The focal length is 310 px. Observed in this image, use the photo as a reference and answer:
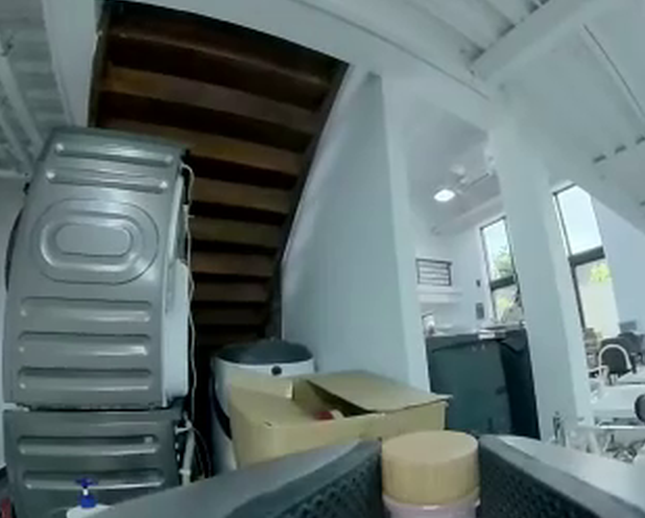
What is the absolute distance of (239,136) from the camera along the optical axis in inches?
73.35

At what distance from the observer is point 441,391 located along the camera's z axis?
1250 mm

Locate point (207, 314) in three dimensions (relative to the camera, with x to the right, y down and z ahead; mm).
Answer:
(-949, 436, 2619)

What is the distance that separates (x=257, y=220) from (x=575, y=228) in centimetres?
631.0

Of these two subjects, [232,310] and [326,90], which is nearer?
[326,90]

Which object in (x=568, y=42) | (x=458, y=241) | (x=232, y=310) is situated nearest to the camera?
(x=568, y=42)

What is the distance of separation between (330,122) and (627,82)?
211.3 centimetres

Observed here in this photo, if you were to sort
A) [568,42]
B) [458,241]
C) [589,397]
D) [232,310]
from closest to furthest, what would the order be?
[589,397] < [568,42] < [232,310] < [458,241]

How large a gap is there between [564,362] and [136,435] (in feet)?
5.84

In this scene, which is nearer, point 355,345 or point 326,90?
point 355,345

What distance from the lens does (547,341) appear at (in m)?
1.31

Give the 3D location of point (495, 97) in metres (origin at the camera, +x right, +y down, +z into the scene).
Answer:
(0.981, -1.019, 1.613)

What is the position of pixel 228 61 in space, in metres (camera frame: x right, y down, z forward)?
(-0.509, -0.976, 1.511)

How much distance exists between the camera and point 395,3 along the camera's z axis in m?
1.36

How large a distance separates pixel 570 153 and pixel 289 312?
9.329ft

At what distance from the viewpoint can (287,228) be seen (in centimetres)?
224.3

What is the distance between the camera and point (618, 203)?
8.845 ft

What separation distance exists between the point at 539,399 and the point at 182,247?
185.1 cm

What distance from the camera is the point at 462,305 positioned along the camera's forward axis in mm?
4777

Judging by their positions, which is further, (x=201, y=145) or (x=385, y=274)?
(x=201, y=145)

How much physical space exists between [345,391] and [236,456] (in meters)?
0.41

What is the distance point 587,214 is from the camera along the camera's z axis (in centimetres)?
491.8

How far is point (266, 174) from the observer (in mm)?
1999
